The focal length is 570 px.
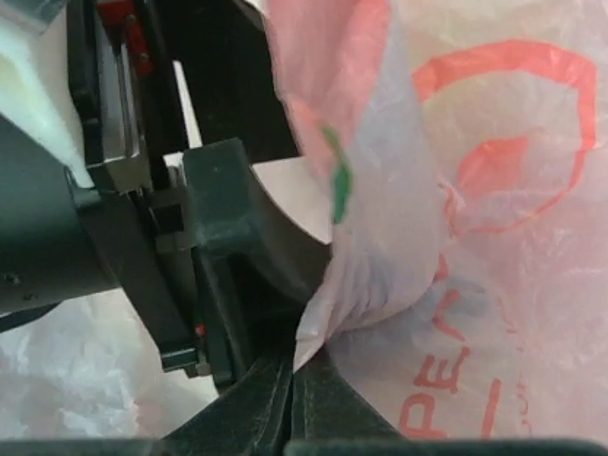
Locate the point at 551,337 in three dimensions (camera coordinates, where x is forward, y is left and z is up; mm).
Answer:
(247, -110, -48)

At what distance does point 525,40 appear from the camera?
0.915ft

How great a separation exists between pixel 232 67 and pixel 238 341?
10.5cm

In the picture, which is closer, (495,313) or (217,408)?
(217,408)

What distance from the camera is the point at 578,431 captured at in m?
0.231

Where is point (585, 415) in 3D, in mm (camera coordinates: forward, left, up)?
(233, -119, -80)

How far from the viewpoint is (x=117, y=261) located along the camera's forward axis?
0.131 m

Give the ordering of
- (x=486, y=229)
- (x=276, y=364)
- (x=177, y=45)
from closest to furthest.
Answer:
(x=276, y=364) → (x=177, y=45) → (x=486, y=229)

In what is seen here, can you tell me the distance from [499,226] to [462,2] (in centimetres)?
11.7

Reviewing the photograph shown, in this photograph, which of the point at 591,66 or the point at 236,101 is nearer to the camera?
the point at 236,101

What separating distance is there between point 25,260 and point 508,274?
0.201 metres

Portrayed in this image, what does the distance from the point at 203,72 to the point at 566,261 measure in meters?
0.175

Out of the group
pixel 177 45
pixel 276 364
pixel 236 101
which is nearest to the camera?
pixel 276 364

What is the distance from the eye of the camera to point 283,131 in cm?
21.8

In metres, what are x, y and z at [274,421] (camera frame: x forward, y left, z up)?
(0.087, 0.005, -0.030)

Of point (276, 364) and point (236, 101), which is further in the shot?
point (236, 101)

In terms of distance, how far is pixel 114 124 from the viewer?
0.371ft

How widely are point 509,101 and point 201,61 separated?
0.522ft

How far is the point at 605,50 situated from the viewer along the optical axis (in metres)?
0.265

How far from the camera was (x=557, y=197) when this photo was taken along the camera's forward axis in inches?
10.22

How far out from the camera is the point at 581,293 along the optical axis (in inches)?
9.72

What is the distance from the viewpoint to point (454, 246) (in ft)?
0.878

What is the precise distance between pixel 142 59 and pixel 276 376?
8.2 centimetres
